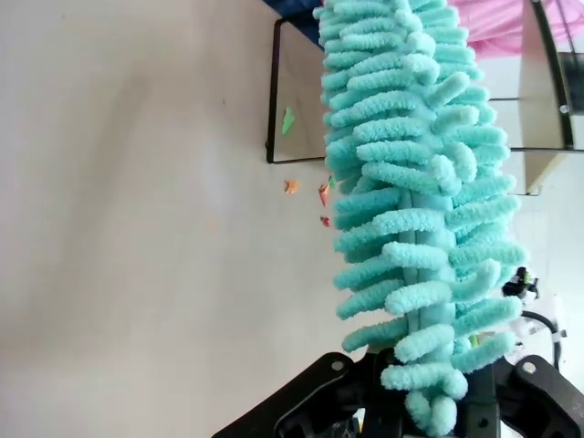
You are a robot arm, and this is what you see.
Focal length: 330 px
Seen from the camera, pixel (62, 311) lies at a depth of 23 centimetres.
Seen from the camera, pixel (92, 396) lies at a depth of 25 centimetres.
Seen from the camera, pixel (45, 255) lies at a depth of 21 centimetres.
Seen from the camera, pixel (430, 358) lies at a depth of 9 centimetres.
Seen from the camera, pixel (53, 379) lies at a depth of 21 centimetres.
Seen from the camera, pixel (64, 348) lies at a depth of 22 centimetres.
